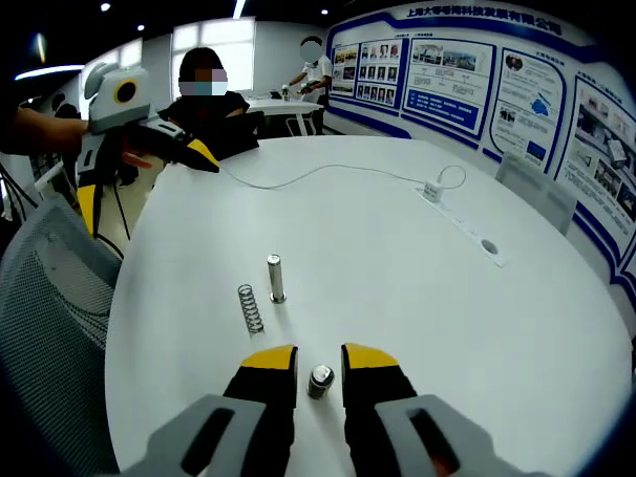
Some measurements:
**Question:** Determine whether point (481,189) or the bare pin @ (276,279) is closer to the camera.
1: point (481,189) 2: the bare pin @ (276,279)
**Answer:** 2

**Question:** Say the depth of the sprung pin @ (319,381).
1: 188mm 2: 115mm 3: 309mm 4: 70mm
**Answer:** 2

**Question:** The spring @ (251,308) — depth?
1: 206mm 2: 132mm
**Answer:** 1

